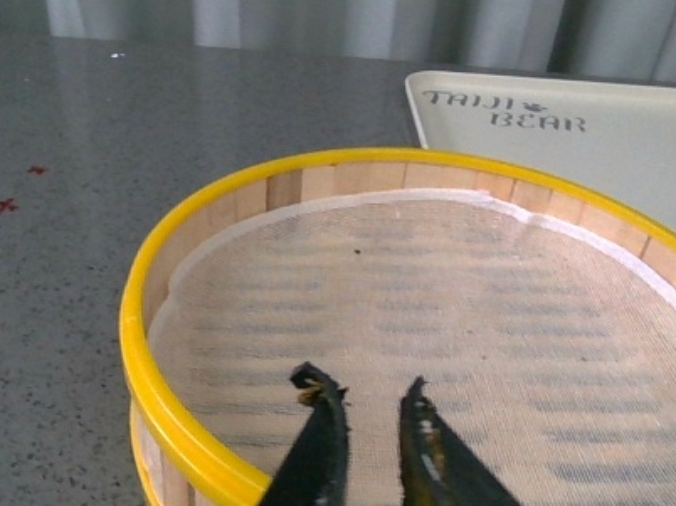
Let me know whether the spot at pixel (246, 259) is farther from the camera than 650 mm. Return a boolean.
Answer: false
Which has the lower depth value, the spot at pixel (505, 394) or the spot at pixel (138, 150)? Reply in plain English.
Answer: The spot at pixel (505, 394) is closer.
Distance of the spot at pixel (10, 320) relative to the spot at pixel (83, 221), in millimetres? Reply in plain English.
Answer: My estimate is 93 mm.
Depth to the spot at pixel (17, 15), please. I need it in millimetres. Reply in plain English.
Answer: About 686 mm.
